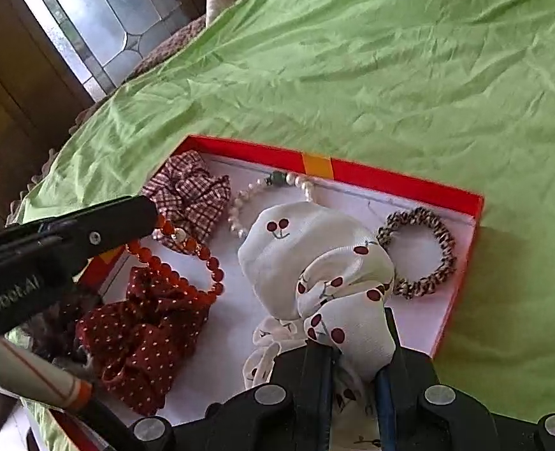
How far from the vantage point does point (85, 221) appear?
0.147m

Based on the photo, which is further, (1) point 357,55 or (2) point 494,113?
(1) point 357,55

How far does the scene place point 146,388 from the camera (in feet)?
0.681

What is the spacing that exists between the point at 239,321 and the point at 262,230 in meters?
0.145

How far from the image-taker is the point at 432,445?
0.212 ft

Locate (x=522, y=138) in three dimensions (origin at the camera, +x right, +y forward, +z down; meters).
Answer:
(0.187, 0.253, -0.068)

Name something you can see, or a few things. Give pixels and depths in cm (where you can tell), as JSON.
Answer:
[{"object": "orange bead bracelet", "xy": [182, 260]}, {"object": "white cherry-print scrunchie", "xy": [320, 266], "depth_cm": 10.7}]

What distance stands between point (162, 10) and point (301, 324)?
108.4cm

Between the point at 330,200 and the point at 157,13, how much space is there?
939 millimetres

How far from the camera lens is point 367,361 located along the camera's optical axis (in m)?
0.089

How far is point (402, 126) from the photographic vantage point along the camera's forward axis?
30.5 cm

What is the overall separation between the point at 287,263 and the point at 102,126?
476 millimetres

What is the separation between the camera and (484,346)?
189mm

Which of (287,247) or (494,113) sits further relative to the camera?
(494,113)

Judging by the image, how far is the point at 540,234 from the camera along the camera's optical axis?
0.683 ft

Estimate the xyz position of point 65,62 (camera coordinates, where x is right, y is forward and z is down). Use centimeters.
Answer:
(-54.8, 81.6, -39.3)

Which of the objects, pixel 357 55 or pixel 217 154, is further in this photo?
pixel 357 55

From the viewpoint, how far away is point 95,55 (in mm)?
872
